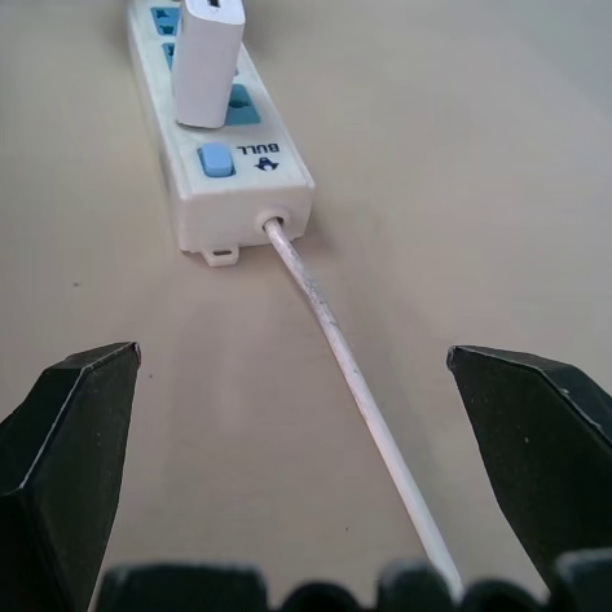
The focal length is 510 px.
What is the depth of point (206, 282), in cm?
23.1
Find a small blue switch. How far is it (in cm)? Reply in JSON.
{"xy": [215, 158], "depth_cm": 20.9}
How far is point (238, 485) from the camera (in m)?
0.176
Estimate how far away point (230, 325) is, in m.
0.218
